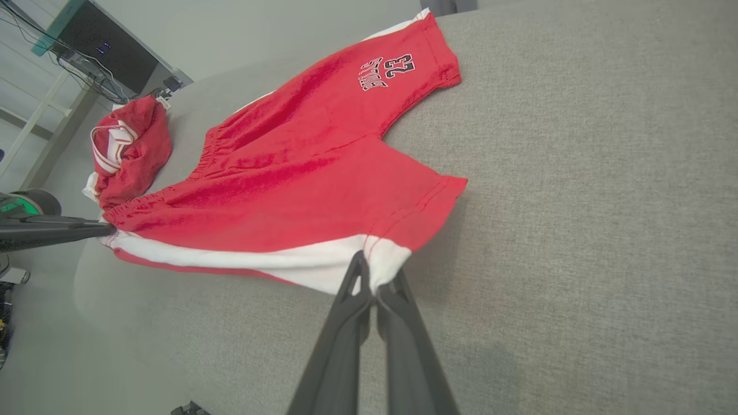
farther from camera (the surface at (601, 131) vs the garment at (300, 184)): the garment at (300, 184)
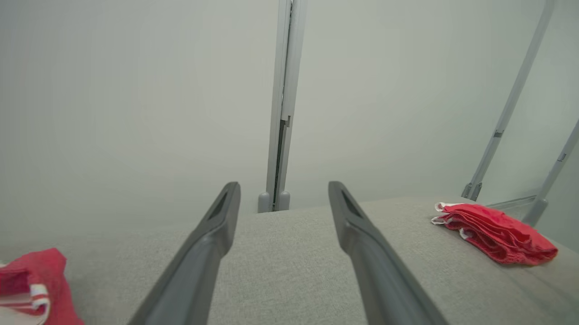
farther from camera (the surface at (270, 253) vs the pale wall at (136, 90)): the pale wall at (136, 90)
